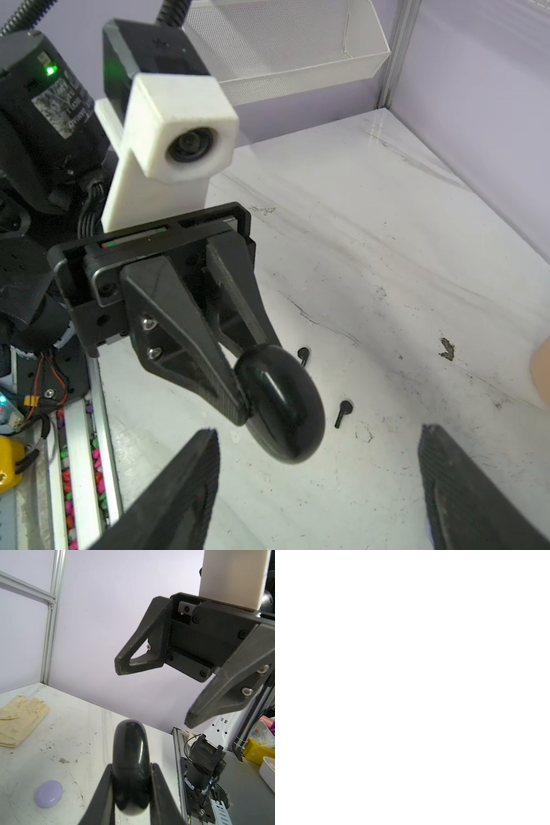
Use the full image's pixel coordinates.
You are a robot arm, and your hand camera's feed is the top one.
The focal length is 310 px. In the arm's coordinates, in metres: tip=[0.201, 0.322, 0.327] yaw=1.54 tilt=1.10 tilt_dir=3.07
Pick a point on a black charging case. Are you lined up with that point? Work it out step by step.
Black charging case: pixel (285, 414)
Going straight down, the gripper lands at: (305, 456)
Offset right in the image: about -0.009 m
Offset up in the image: about 0.012 m
Image right, in the arm's axes = (cos(yaw), sin(yaw)) = (cos(1.54), sin(1.54)) = (0.031, 1.000)
Image up, in the arm's axes = (-sin(yaw), cos(yaw)) = (-1.000, 0.031)
Move = offset right * image right + offset up * image up = -0.009 * (0.031, 1.000) + 0.012 * (-1.000, 0.031) = (-0.012, -0.009) m
New position = tip + move = (0.201, 0.322) + (-0.012, -0.009) = (0.189, 0.313) m
Distance to move = sqrt((-0.012)^2 + (-0.009)^2) = 0.015 m
Lined up (within 0.02 m)? 0.015 < 0.02, so yes
